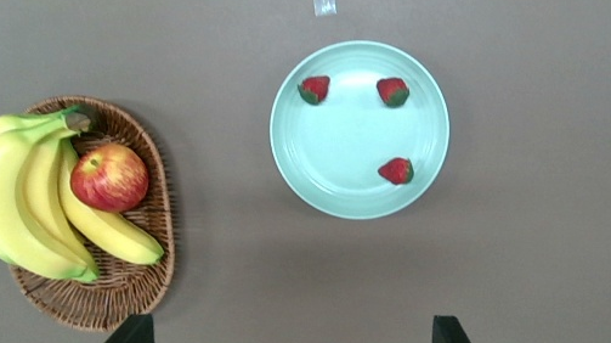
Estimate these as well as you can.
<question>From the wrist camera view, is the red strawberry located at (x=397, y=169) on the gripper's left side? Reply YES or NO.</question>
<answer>NO</answer>
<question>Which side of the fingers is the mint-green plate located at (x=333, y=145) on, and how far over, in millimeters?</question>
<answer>Right: 20 mm</answer>
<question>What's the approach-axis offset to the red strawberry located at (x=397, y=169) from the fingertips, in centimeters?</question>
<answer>~36 cm</answer>
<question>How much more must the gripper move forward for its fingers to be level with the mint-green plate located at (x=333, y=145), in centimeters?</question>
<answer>~38 cm</answer>
